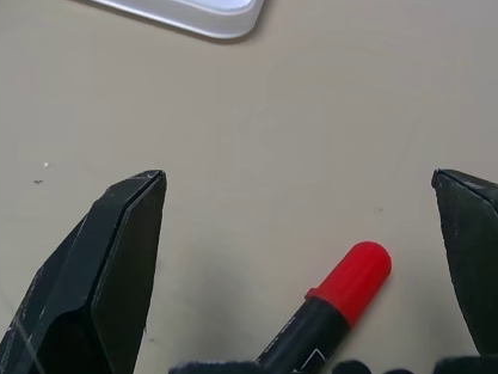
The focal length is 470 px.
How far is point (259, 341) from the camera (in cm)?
15.7
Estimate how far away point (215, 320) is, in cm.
15.8
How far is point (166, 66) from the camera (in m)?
0.207
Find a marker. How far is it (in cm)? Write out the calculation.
Pixel: (307, 341)
Opposite edges: (305, 300), (347, 332)
Size in the image = √((347 − 305)² + (332 − 300)²) = 53 px
True size ≈ 1.7 cm
Distance = focal length × true size ÷ size in the image = 470 × 1.7 ÷ 53 = 15.1 cm
